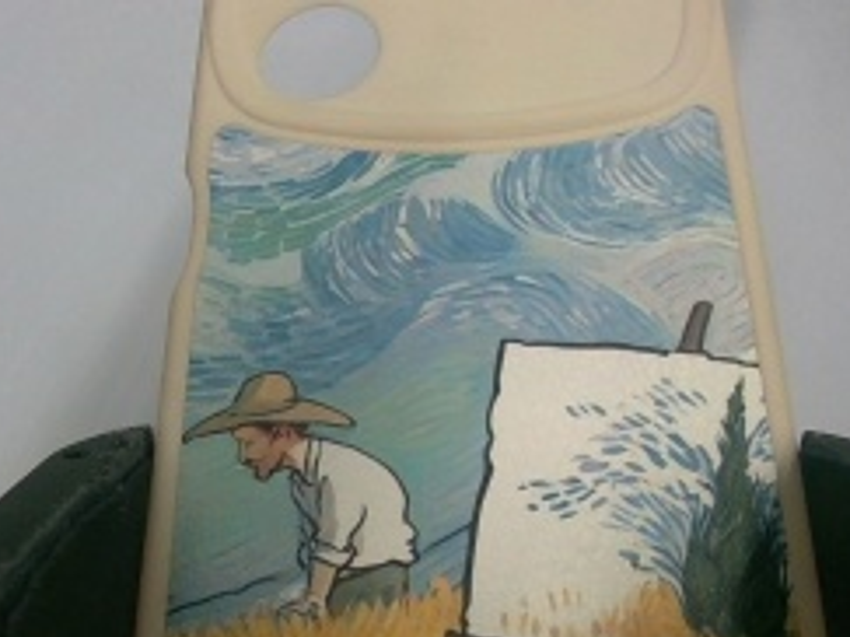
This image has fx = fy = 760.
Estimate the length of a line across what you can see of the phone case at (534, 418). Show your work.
Physical size ≈ 6.9 cm
Edges: (161, 416), (787, 420)
Apparent size = sqrt((787 - 161)^2 + (420 - 416)^2) = 626 px
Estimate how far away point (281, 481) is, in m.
0.08
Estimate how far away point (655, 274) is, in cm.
8.9
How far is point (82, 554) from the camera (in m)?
0.07
